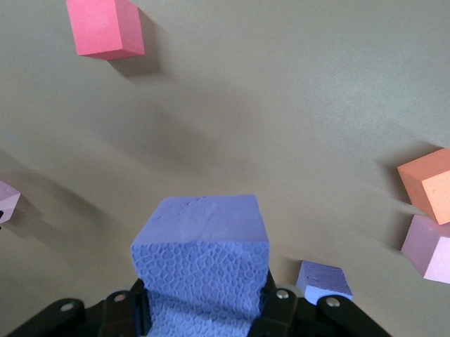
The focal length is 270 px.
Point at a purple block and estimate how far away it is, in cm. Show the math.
Pixel: (200, 249)
Opposite edges: (136, 237), (268, 260)
Size in the image = √((268 − 136)² + (260 − 237)²) = 134 px
True size ≈ 5.9 cm
Distance = focal length × true size ÷ size in the image = 270 × 5.9 ÷ 134 = 11.9 cm
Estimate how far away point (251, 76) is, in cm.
35.3
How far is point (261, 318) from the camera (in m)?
0.093
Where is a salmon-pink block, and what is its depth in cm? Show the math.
Pixel: (107, 29)
Opposite edges: (72, 32), (140, 23)
Size in the image = √((140 − 72)² + (32 − 23)²) = 69 px
True size ≈ 8.1 cm
Distance = focal length × true size ÷ size in the image = 270 × 8.1 ÷ 69 = 31.7 cm
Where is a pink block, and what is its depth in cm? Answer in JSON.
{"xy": [425, 248], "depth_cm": 33.4}
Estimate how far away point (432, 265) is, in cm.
32.3
